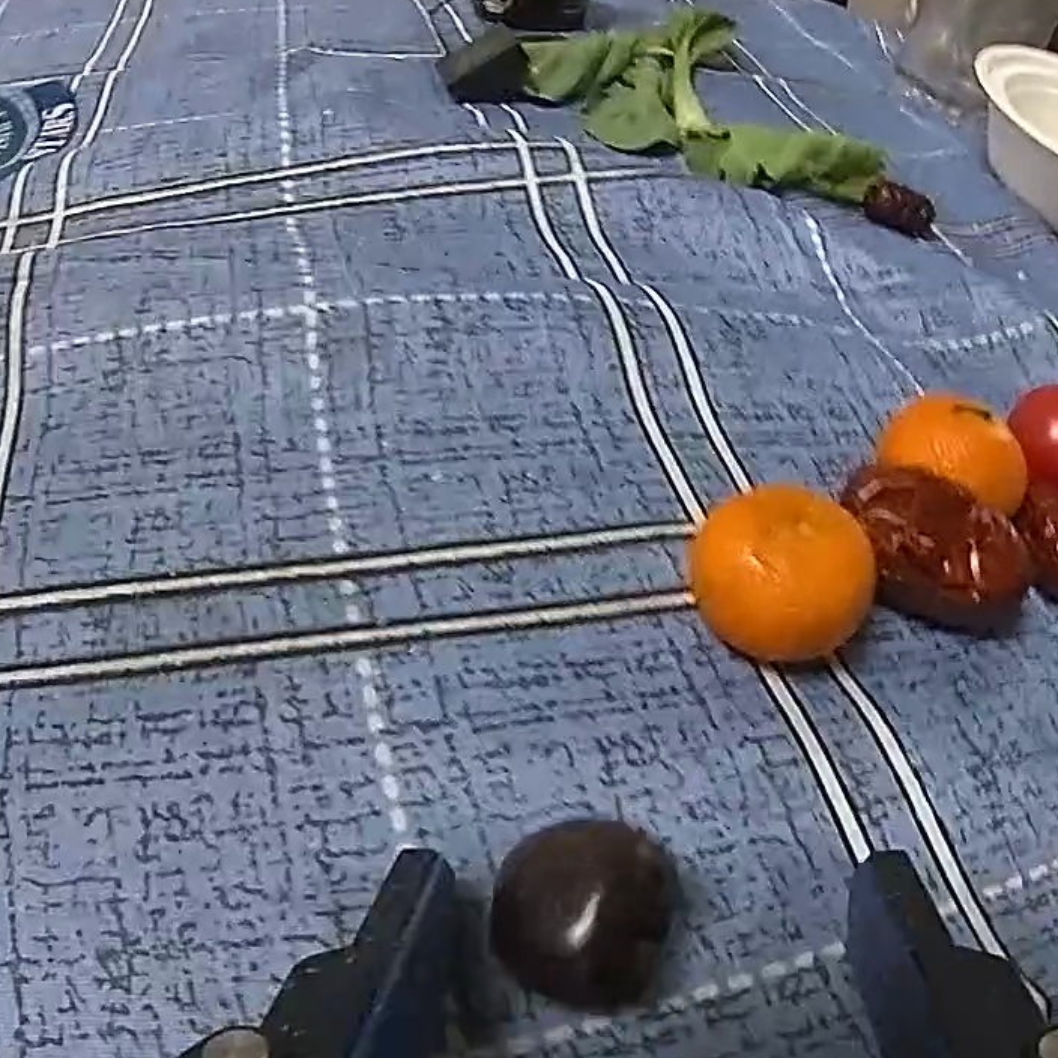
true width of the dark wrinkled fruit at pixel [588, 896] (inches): 0.9
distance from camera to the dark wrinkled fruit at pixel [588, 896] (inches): 4.6
